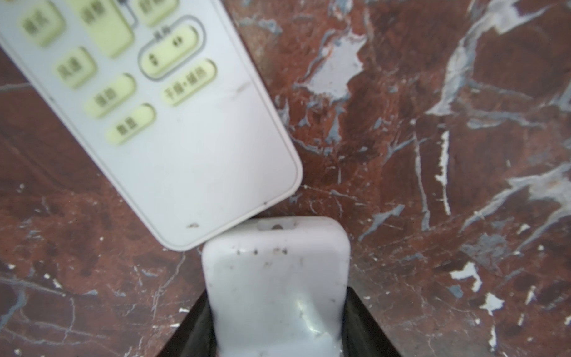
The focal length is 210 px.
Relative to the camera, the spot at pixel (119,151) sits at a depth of 6 cm.
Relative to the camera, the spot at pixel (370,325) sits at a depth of 7 cm.
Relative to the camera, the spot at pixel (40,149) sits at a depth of 8 cm.
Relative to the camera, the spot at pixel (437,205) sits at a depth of 8 cm.
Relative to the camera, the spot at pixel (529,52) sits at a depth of 7 cm.
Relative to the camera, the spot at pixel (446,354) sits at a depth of 11 cm.
